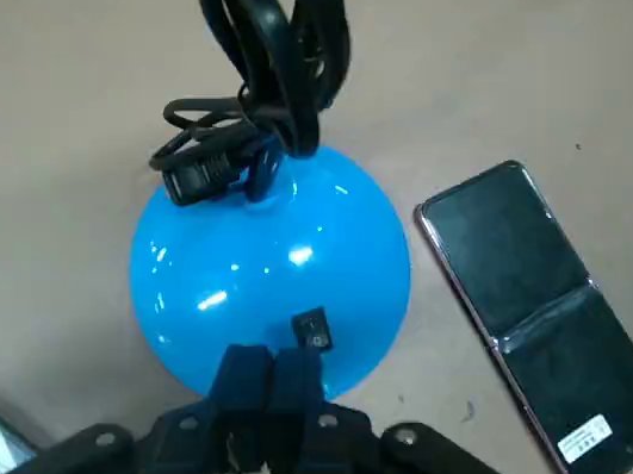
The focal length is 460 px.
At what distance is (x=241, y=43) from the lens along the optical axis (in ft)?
0.361

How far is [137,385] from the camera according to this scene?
8.31 inches

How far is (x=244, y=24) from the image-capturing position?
103mm

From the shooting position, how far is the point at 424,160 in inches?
10.51

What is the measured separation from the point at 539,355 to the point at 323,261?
4.88 inches

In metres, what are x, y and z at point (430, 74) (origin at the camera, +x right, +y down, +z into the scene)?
(0.070, -0.099, 0.281)

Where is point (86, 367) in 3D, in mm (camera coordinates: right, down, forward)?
(-106, 60, 208)

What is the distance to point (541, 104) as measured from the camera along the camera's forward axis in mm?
291

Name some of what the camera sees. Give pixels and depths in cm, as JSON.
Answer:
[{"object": "dark folding phone", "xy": [548, 331], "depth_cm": 24.9}, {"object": "small black switch", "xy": [312, 328], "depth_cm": 19.8}]

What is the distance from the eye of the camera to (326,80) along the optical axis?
0.089 metres

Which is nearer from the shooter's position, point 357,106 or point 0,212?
point 0,212

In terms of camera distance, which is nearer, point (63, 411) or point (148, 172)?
point (63, 411)

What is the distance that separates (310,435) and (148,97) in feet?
0.686

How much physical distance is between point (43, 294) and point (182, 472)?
168 mm

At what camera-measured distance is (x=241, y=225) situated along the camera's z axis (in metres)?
0.224

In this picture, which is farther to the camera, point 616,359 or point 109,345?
point 616,359

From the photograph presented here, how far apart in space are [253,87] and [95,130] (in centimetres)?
14.6

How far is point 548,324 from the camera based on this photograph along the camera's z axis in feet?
0.821
